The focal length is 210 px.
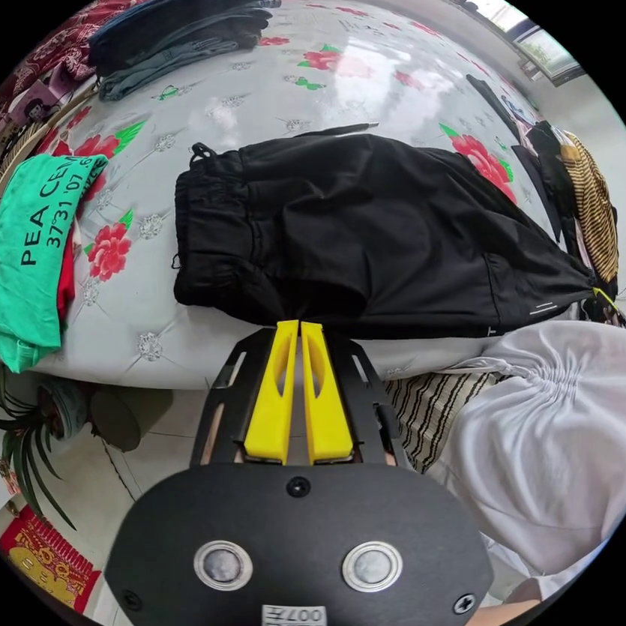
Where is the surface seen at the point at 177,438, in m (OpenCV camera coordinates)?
(-0.828, 0.764, 0.982)

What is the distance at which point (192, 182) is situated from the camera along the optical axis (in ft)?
0.569

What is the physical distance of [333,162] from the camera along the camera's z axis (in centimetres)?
20.7

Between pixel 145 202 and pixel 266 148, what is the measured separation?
0.176 meters

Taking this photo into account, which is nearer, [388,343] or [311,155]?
[311,155]

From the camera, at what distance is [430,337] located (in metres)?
0.258

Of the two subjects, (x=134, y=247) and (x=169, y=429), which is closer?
(x=134, y=247)

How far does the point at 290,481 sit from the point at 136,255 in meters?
0.293

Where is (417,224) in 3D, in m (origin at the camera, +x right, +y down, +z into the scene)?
(0.137, -0.116, 0.245)

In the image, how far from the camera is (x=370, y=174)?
0.224 m

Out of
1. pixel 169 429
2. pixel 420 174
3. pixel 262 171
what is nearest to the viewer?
pixel 262 171

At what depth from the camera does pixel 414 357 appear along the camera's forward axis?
26.6 centimetres

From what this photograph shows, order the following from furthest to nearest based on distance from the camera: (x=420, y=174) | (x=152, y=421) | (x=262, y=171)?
1. (x=152, y=421)
2. (x=420, y=174)
3. (x=262, y=171)

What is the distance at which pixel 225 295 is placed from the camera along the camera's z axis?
0.188 m

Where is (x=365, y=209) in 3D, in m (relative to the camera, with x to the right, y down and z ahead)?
(0.062, -0.121, 0.227)

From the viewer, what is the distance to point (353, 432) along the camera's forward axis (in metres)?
0.065

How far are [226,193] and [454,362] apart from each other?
383mm

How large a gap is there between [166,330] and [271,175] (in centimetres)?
20.7

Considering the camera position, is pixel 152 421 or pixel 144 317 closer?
pixel 144 317

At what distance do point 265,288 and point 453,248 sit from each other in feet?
0.870

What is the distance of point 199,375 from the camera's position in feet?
0.719

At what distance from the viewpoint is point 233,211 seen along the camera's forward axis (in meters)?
0.185

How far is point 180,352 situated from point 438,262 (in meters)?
0.342
